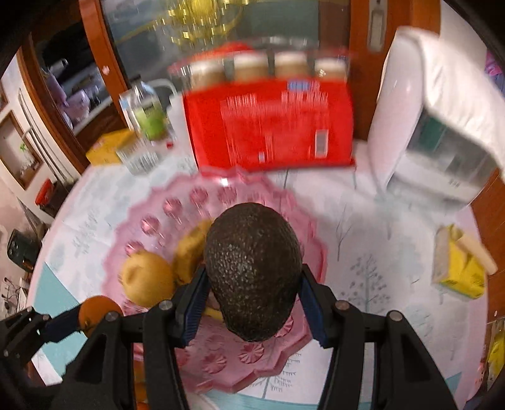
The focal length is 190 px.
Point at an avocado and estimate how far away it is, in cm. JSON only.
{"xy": [253, 256], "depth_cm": 8.9}
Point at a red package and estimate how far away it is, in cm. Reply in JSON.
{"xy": [269, 124], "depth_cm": 26.7}
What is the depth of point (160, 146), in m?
0.432
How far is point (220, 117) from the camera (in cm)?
26.0
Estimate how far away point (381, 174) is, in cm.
27.2
